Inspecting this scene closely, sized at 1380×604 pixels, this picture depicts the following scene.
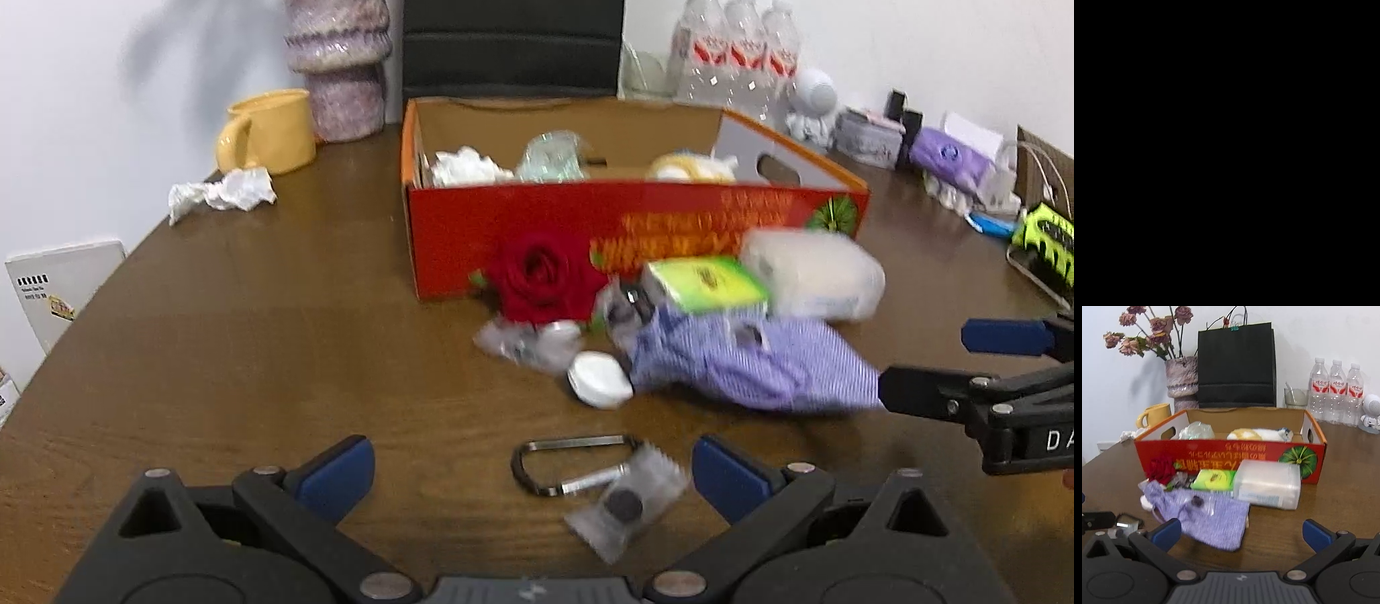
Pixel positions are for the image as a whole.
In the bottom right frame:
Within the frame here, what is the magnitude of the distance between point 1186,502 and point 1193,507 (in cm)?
1.1

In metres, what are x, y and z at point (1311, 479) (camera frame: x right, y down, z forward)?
(0.125, 0.037, 0.272)

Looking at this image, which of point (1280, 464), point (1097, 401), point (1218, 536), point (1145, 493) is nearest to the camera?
point (1218, 536)

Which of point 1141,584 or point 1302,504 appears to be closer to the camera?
point 1141,584

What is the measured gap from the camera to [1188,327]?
0.624m

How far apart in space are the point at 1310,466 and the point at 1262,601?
0.248m

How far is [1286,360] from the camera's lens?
0.583 metres

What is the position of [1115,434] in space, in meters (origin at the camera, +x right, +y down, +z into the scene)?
(-0.744, -0.152, 1.034)

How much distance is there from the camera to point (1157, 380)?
780 millimetres

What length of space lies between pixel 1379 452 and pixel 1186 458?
458 mm

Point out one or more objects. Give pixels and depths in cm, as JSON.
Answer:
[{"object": "red box", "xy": [1232, 456], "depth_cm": 28.4}]

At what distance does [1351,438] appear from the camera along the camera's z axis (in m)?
0.453

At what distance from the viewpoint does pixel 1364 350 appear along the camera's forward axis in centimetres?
45.3

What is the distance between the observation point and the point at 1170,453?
30.9cm

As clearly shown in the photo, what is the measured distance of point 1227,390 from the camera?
0.585 m

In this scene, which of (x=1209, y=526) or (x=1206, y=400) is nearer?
(x=1209, y=526)

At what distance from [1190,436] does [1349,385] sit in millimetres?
521

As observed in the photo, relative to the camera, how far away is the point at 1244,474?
24.4 cm
